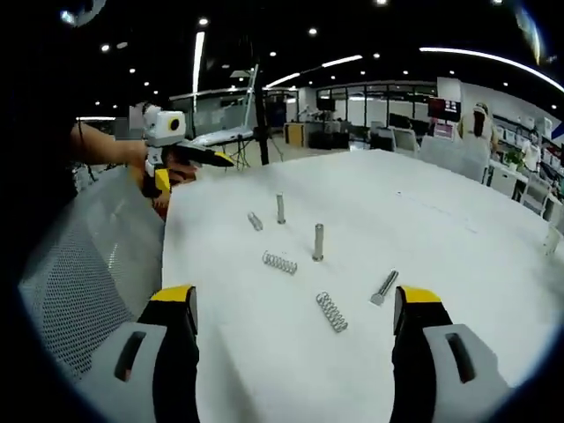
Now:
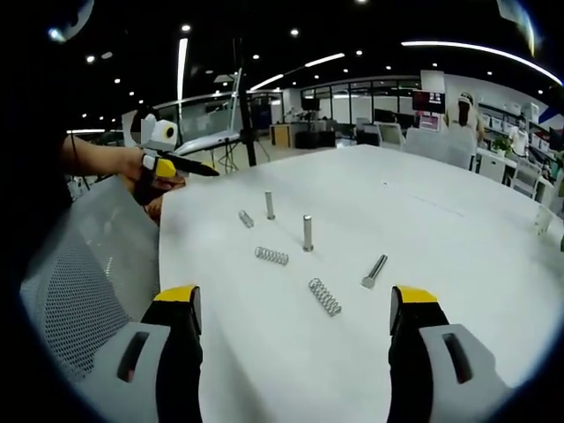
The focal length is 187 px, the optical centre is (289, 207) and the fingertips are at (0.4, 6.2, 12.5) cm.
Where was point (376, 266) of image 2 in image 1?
[387, 283]
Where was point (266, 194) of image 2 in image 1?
[277, 196]
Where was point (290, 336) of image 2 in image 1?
[294, 351]
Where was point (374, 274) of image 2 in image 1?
[384, 291]
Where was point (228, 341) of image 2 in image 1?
[224, 340]
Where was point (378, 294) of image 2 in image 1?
[386, 311]
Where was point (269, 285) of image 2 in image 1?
[275, 294]
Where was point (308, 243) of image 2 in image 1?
[319, 253]
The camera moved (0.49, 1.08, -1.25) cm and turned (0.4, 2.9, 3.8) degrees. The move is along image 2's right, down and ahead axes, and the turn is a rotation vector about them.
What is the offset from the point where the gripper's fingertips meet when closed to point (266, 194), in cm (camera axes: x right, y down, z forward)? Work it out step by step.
Match in image 1: (277, 196)
Lens distortion: small
Corrected for the turn = (277, 196) rotated by (-0.4, -2.9, -3.8) degrees = (267, 198)
Disparity in y = 198 - 194 = 4 px, too small to triangulate
Estimated depth ≈ 34.8 cm
Right of the camera = (x - centre x) × depth / focal length = (266 - 289) × 34.8 / 187 = -4.3 cm
Down from the camera = (y - centre y) × depth / focal length = (194 - 207) × 34.8 / 187 = -2.4 cm
From the fingertips = (right, down, depth) - fingertips = (-4.3, -2.4, 34.8) - (0.4, 6.2, 12.5) = (-4.7, -8.6, 22.3) cm
Between the fingers? no
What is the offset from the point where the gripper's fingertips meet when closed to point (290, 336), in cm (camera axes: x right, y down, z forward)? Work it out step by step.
Match in image 1: (294, 351)
Lens distortion: too large to triangulate
Estimated depth ≈ 15.8 cm
Right of the camera ≈ 0.1 cm
Down from the camera ≈ 13.2 cm
From the fingertips = (right, down, depth) - fingertips = (0.1, 13.2, 15.8) - (0.4, 6.2, 12.5) = (-0.3, 7.0, 3.3) cm
Between the fingers? no
